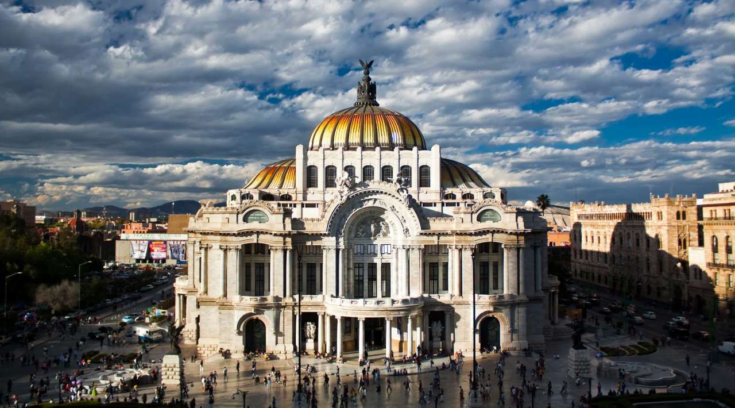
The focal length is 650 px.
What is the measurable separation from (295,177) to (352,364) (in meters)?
26.8

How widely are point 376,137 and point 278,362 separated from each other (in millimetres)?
29492

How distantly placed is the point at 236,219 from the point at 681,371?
4373 cm

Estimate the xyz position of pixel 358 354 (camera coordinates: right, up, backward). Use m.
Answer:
(-0.95, -15.03, -65.00)

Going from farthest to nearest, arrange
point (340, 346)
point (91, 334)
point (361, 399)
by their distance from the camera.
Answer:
point (91, 334)
point (340, 346)
point (361, 399)

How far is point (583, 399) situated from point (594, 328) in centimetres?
3244

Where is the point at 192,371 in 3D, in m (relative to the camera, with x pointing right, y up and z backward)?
(-15.83, -15.11, -58.81)

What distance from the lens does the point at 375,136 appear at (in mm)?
77875

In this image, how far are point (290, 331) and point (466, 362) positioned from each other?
17.5 meters

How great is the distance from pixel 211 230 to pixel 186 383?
1814cm

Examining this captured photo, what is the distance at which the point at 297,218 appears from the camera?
221 feet

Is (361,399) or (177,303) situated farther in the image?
(177,303)

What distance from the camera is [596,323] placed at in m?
78.8

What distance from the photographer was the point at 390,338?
62.6m

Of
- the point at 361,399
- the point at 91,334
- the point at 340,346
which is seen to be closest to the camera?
the point at 361,399

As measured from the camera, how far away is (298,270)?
63.4 metres

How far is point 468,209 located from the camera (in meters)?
65.6

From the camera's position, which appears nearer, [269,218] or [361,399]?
[361,399]

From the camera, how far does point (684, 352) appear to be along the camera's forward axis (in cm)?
6519

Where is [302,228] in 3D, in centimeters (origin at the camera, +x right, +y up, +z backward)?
(-657, -252, -6569)

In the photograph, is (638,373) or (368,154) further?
(368,154)

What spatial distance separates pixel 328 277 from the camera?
65.2 m

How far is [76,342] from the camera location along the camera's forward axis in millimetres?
73125
